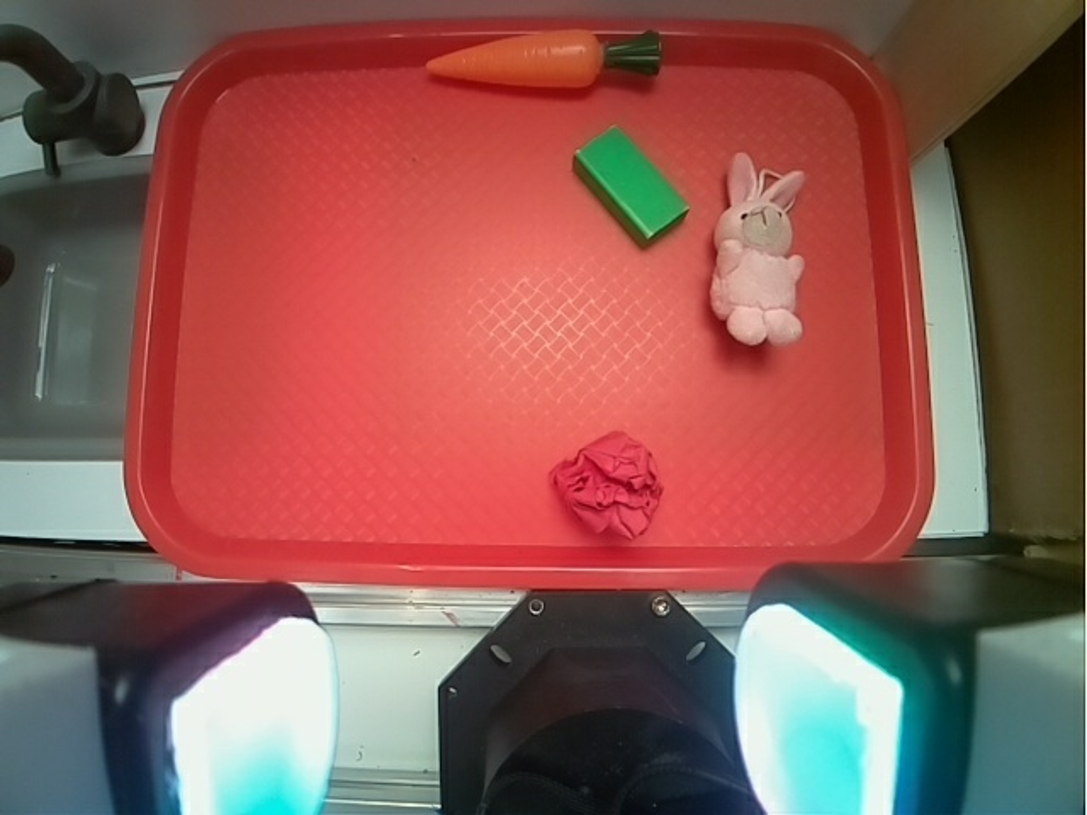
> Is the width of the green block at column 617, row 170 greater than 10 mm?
yep
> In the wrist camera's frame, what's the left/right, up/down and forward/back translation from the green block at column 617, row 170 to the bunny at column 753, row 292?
right by 67 mm, down by 74 mm, back by 23 mm
